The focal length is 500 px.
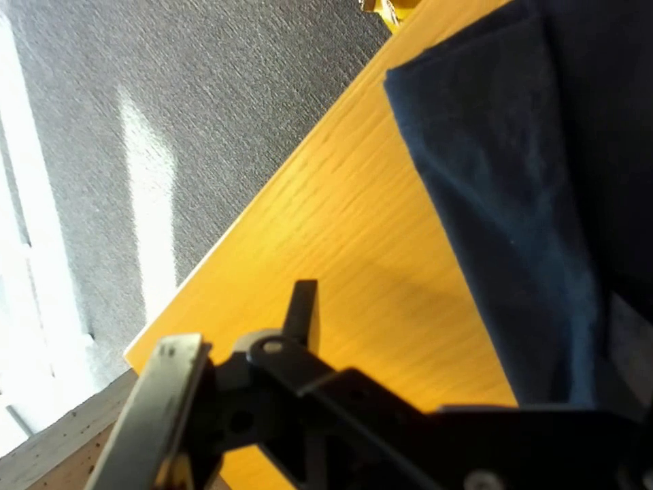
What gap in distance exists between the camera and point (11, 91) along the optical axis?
5.139ft

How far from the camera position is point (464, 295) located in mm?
181

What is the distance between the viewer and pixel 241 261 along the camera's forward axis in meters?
0.236

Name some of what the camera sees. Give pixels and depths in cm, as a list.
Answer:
- table [368, 286]: 20.2 cm

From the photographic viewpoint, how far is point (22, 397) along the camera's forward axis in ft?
7.519

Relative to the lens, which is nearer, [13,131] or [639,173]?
[639,173]

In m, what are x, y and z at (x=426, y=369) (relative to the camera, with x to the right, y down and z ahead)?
(0.041, 0.051, 0.202)

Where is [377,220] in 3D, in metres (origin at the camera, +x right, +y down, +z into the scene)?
(0.019, -0.009, 0.189)

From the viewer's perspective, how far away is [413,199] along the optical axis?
17.8cm

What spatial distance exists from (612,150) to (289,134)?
0.990 m

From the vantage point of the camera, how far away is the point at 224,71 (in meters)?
1.118

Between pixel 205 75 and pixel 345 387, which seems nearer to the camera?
pixel 345 387

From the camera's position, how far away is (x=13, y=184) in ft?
5.680

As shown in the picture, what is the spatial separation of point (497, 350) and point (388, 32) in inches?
33.14

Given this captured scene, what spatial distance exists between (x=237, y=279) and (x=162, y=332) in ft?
0.245

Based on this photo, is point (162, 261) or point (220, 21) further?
point (162, 261)

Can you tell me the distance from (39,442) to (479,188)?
0.277 m

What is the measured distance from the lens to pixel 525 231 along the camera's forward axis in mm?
156
